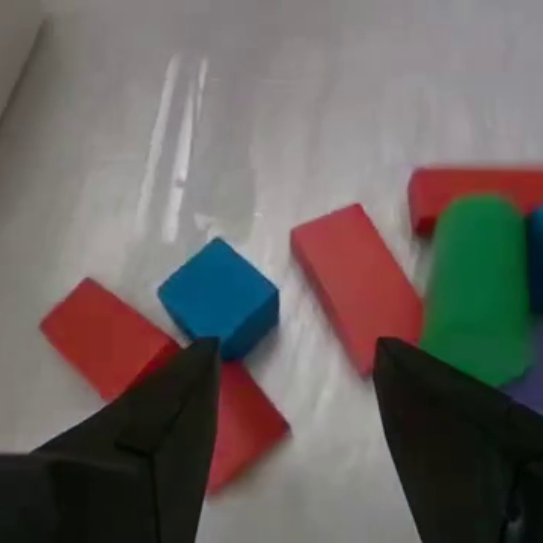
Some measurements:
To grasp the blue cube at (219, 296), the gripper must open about 3.7 cm.
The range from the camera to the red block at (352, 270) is 17.8 cm.
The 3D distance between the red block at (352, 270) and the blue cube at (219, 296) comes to 5.1 cm.
